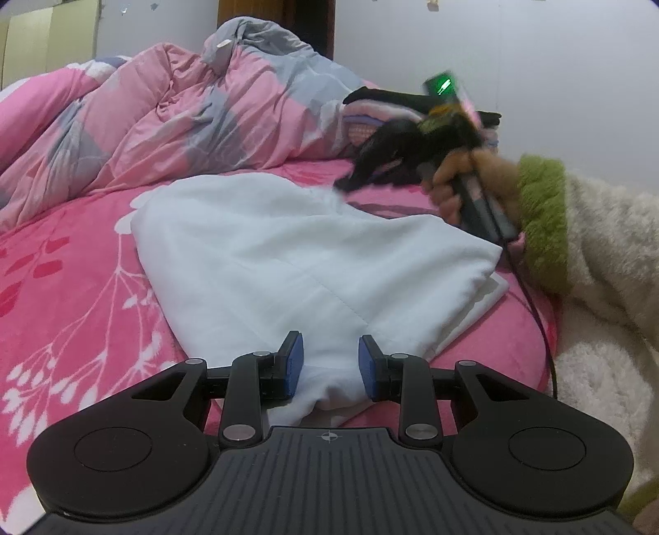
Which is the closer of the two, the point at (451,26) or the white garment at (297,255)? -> That's the white garment at (297,255).
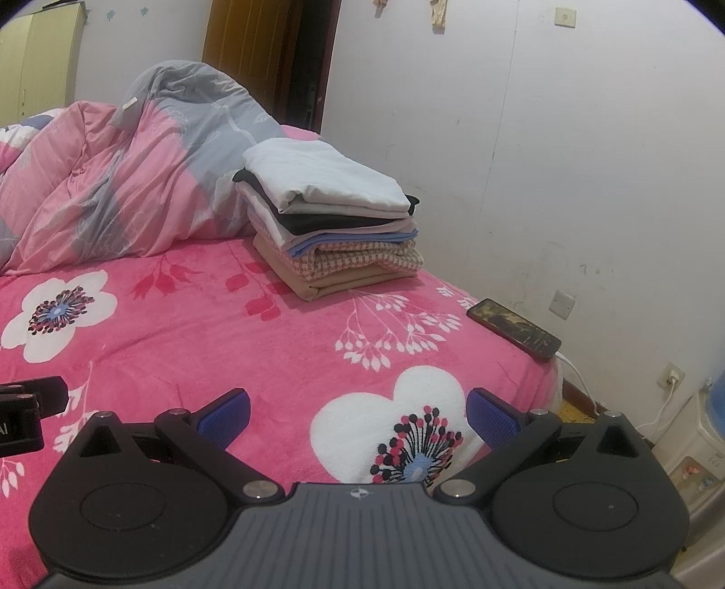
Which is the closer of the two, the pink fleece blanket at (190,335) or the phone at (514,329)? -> That's the pink fleece blanket.
